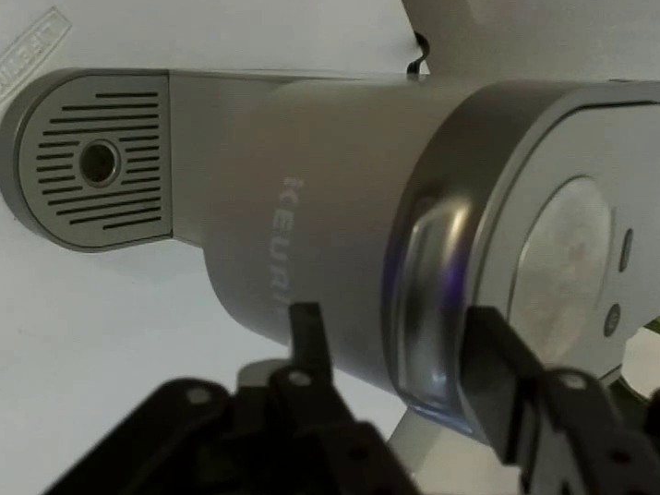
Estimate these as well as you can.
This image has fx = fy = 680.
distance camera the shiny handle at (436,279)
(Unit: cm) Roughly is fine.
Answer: 18
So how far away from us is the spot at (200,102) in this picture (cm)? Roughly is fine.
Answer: 41
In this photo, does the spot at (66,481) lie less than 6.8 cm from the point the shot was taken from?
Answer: no
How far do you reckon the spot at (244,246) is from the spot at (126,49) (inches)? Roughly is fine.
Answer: 10
